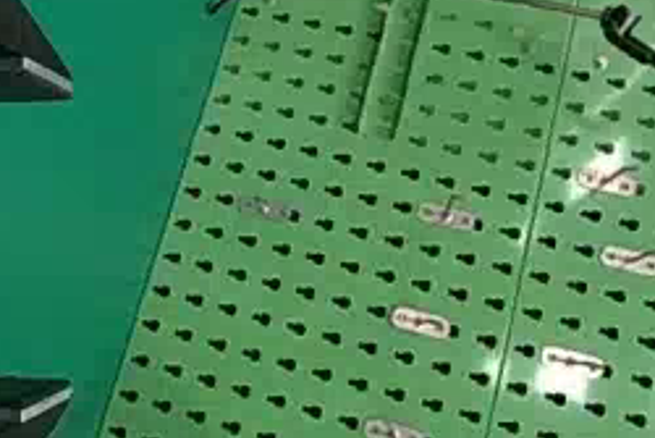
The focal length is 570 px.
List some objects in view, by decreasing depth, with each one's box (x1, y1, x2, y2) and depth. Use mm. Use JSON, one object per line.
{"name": "metal pegboard hook", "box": [238, 197, 301, 223], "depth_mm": 812}
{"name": "metal pegboard hook", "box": [419, 194, 479, 231], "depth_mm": 784}
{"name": "metal pegboard hook", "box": [576, 165, 642, 197], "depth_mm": 769}
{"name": "metal pegboard hook", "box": [390, 307, 453, 338], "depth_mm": 759}
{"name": "metal pegboard hook", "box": [542, 346, 610, 380], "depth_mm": 728}

